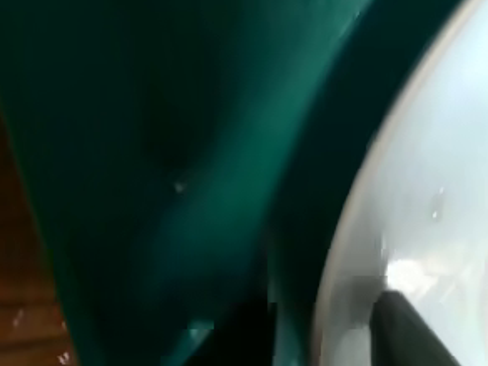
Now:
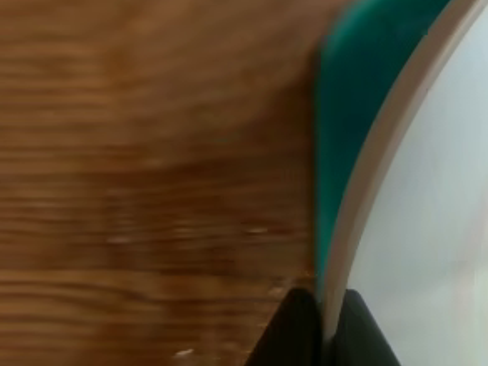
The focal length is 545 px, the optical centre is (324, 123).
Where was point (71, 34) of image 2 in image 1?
out of view
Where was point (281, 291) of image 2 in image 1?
[19, 328]
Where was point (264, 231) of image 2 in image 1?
out of view
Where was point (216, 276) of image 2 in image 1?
out of view
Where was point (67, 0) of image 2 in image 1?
out of view
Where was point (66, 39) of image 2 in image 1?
out of view
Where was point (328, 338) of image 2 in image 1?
on the gripper
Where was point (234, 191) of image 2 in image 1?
out of view
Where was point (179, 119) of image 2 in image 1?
out of view
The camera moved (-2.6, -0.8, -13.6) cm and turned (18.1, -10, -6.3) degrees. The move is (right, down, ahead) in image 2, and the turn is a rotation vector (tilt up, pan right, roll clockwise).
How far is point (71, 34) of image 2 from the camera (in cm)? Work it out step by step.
Same point in image 1: out of view, so can't triangulate
Depth ≈ 22.6 cm
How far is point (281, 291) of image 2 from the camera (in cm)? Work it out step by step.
Same point in image 1: (19, 328)
Lens distortion: small
With the camera's turn undone = (19, 328) rotated by (-18.1, 10, 6.3) degrees = (63, 492)
Disparity in x = 63 − 281 = -218 px
Pixels from centre = 63 − 324 = -261 px
Depth = (focal length × move right − pixels from centre × move ahead) / disparity = (545 × (-2.6) − (-261) × (-13.6)) / (-218) = (-1417 − 3549.6) / (-218) = -4966.6 / (-218) = 22.8 cm
